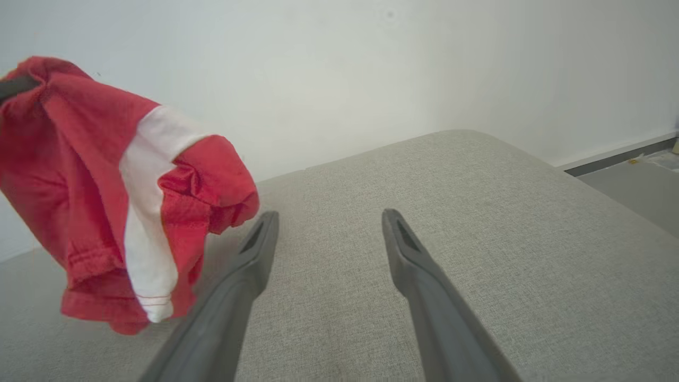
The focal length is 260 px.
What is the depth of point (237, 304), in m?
0.073
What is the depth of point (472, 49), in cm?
53.8
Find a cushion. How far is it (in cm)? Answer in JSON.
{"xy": [477, 212], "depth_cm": 27.7}
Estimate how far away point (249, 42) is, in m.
0.483
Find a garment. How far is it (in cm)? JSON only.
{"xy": [80, 185], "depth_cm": 18.1}
